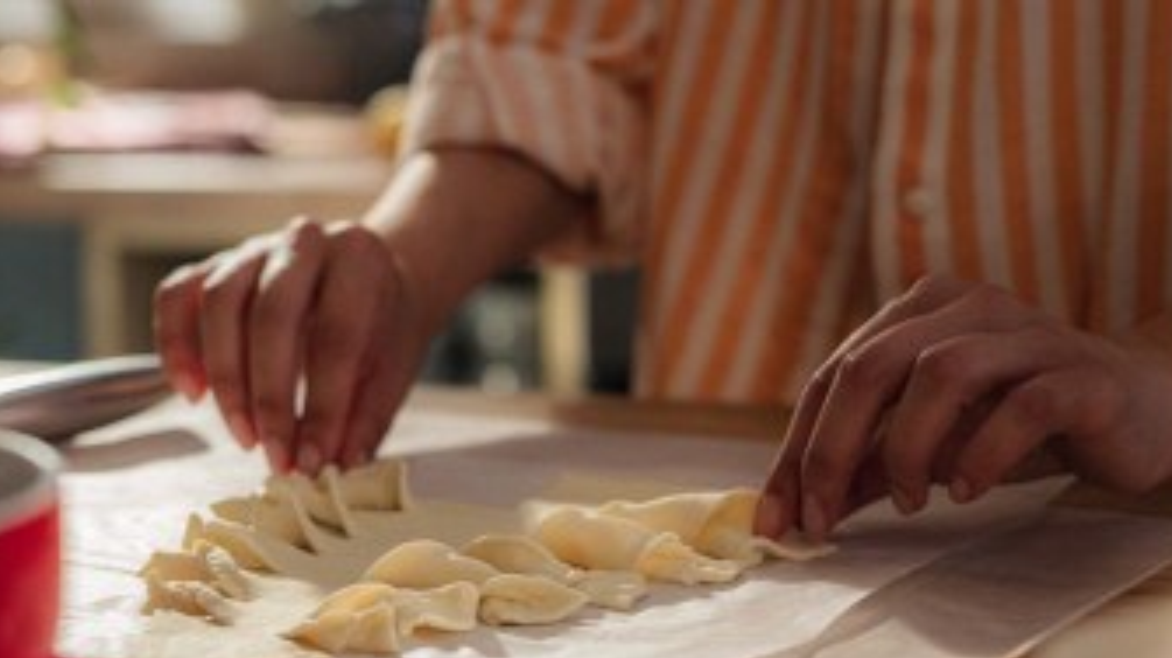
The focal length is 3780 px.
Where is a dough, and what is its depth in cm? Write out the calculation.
Position in the image: (411, 568)
Edge pixels: (145, 596), (809, 554)
Size in pixels = √((809 - 145)² + (596 - 554)²) = 665 px
True size ≈ 23.0 cm
Distance = focal length × true size / size in pixels = 3780 × 23.0 / 665 = 130.7 cm
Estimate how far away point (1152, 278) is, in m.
1.78
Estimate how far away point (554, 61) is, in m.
1.85
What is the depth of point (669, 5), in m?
1.90
